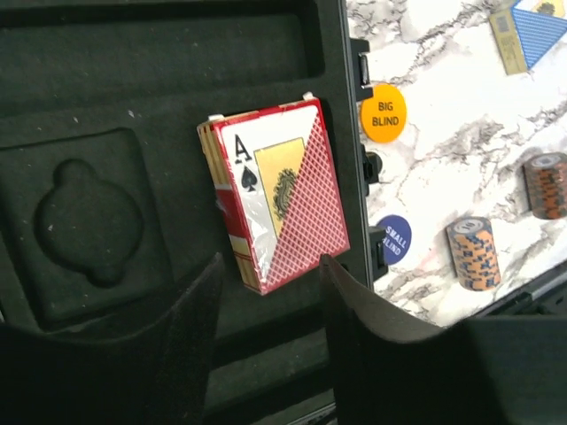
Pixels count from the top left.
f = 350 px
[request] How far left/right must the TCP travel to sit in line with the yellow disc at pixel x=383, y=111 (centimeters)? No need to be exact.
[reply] 9 centimeters right.
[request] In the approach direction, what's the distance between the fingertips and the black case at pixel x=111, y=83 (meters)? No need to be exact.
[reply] 0.09 meters.
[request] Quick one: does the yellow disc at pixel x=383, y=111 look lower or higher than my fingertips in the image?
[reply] Higher.
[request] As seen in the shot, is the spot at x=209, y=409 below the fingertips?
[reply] Yes.
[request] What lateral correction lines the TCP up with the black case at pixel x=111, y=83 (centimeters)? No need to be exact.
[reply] 8 centimeters left.
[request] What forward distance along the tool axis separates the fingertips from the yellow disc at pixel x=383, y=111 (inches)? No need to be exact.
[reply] 7 inches.
